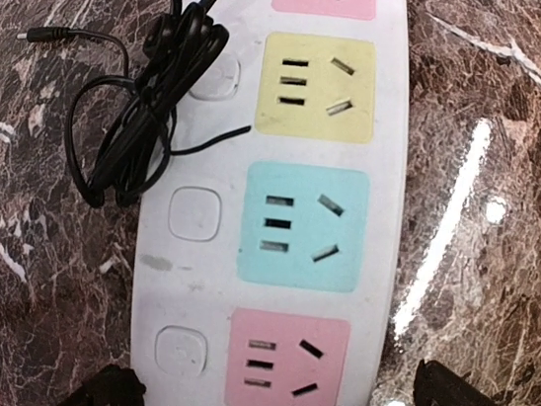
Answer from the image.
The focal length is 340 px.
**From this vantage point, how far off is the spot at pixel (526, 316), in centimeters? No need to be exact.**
Roughly 12cm from the viewpoint.

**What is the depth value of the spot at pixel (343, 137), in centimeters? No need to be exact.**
9cm.

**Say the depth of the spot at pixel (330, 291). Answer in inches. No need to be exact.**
It's about 4in away.

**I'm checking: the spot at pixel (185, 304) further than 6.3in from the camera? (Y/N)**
N

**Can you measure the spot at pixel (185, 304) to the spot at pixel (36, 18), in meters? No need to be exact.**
Close to 0.18m.

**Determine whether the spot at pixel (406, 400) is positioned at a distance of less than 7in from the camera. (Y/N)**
Y

